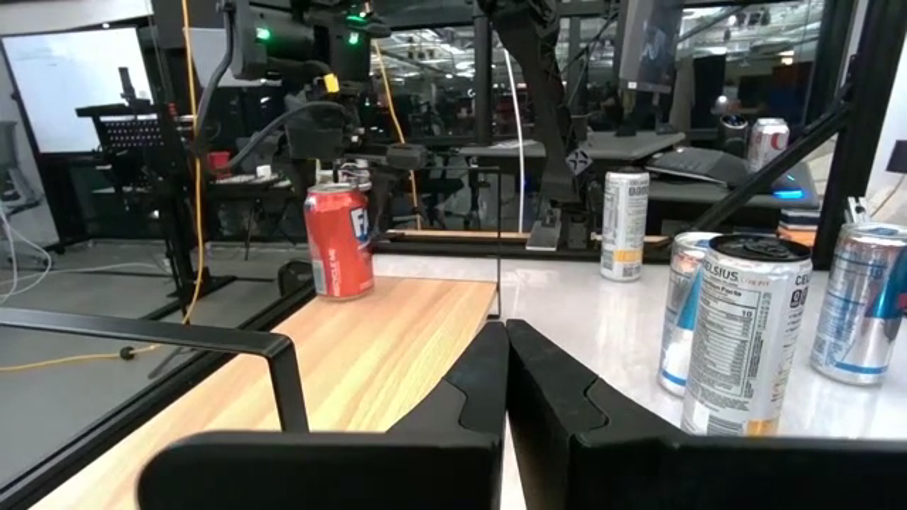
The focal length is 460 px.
Would telling the robot to swing its gripper leftward in the camera frame send it toward it or away from it, with respect to the red can seen at x=335, y=200?
toward it
Were this image turned on its side clockwise, would the light wooden strip seen at x=383, y=342 be shown above or below the tall can seen at x=757, y=268?
above
To crop this photo so the tall can seen at x=757, y=268 is cut out but the red can seen at x=335, y=200 stays in, which side should be trimmed: left or right?
right
Which of the red can seen at x=335, y=200 or the light wooden strip seen at x=383, y=342 survives longer if the picture is cropped downward from its top?
the light wooden strip
Which is nearer the right edge of the frame, the light wooden strip seen at x=383, y=342 or the blue-and-silver can seen at x=690, y=242?
the blue-and-silver can
Suppose someone insists the light wooden strip seen at x=383, y=342 is not closer to the camera than the tall can seen at x=757, y=268. Are they wrong or right?
right
